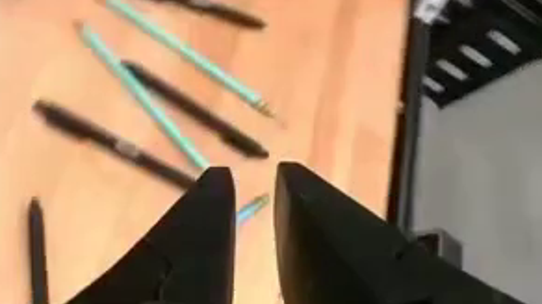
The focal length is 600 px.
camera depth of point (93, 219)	41.1 centimeters
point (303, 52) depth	59.3 centimeters
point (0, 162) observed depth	38.5 centimeters
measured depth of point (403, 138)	63.1 centimeters
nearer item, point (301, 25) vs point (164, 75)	Point (164, 75)
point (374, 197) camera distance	57.8 centimeters
